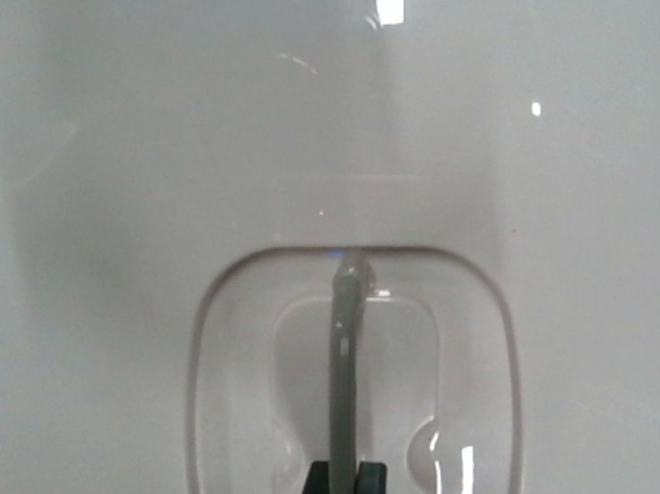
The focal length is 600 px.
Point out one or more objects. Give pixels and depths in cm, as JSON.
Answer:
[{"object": "lid", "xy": [120, 226], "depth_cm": 16.6}]

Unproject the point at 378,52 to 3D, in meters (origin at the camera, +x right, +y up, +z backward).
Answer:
(0.013, 0.050, -0.157)

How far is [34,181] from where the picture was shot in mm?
165

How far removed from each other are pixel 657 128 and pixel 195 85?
12.2 cm

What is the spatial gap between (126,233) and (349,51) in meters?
0.076

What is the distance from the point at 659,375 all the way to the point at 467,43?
0.348ft

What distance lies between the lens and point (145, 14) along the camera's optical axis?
15.9cm

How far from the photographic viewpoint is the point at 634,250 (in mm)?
156

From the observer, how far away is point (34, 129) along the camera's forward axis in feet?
0.538

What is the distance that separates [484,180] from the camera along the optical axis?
0.159 metres

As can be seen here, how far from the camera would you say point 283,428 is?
171 millimetres

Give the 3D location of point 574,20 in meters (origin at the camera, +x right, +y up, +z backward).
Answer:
(0.063, 0.058, -0.153)

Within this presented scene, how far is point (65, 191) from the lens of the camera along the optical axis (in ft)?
0.543

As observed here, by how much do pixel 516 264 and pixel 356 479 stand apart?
71 millimetres

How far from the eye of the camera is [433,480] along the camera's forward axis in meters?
0.168
